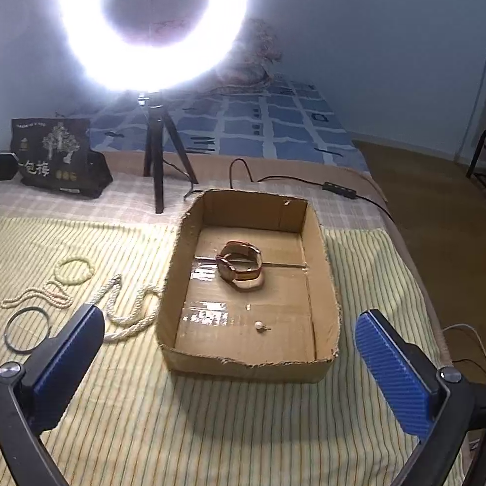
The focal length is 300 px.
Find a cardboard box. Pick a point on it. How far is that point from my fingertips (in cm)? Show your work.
Where the fingertips would meet: at (229, 302), depth ≈ 12.9 cm
Cardboard box: at (205, 332), depth ≈ 32.2 cm
Ahead = object depth - fingertip depth = 32.2 - 12.9 = 19.3 cm
Right of the fingertips ≈ -2.4 cm
Down from the fingertips ≈ 9.1 cm
Distance = √(ahead² + right² + down²) = √(19.3² + (-2.4)² + 9.1²) = 21.5 cm
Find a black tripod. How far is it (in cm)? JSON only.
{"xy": [159, 119], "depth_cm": 47.8}
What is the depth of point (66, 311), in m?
0.335
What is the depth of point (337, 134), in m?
0.912
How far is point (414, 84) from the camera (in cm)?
145.6
